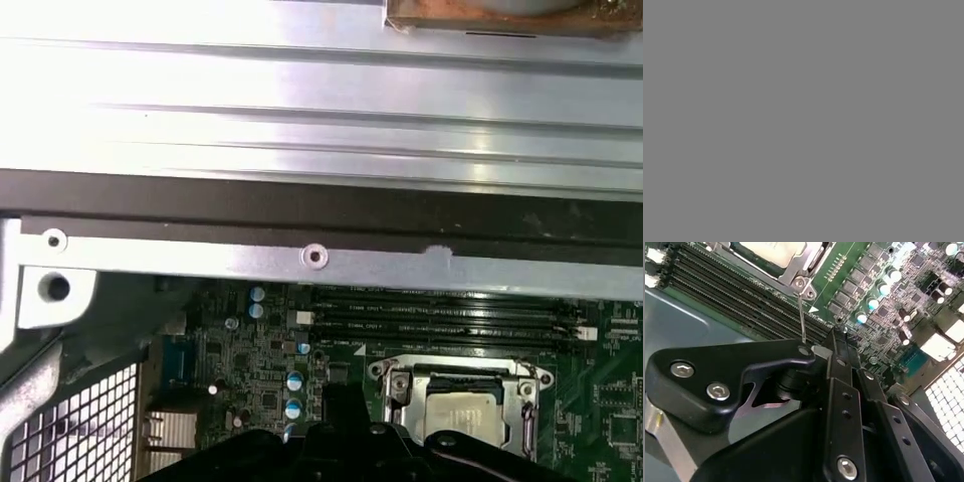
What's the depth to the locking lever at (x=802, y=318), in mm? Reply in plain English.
Approximately 206 mm.
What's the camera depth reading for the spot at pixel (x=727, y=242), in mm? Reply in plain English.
Roughly 179 mm from the viewpoint.
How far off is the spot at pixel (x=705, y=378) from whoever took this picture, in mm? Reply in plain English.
74 mm.
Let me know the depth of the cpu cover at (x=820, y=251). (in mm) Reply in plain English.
Around 179 mm.
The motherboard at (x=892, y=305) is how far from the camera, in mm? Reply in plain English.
Its depth is about 201 mm.
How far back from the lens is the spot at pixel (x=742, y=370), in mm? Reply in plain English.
84 mm, roughly.
